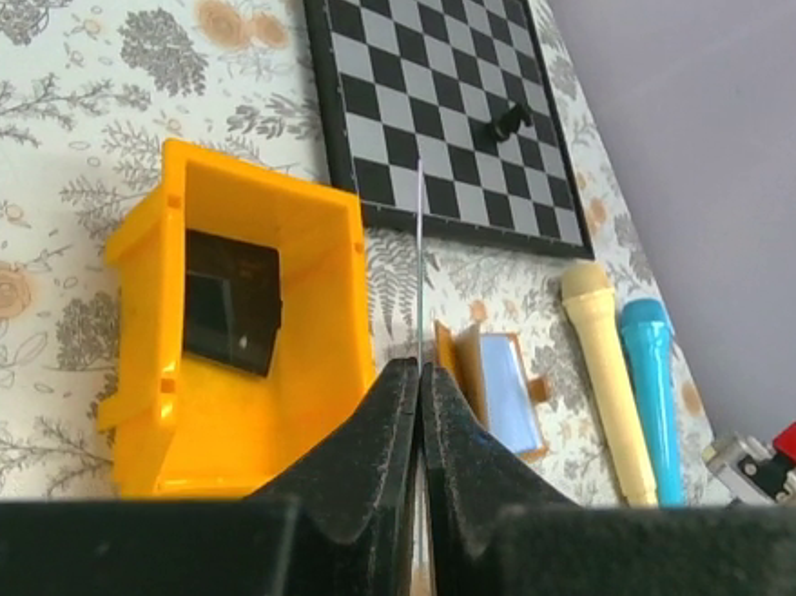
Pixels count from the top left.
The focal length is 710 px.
| jaw tip to the yellow bin near <205, 430> distance | 10.8 inches. |
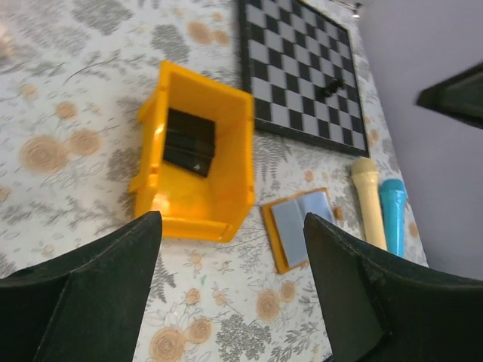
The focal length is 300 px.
| jaw tip to the yellow bin near <200, 207> distance | 9.2 inches. |
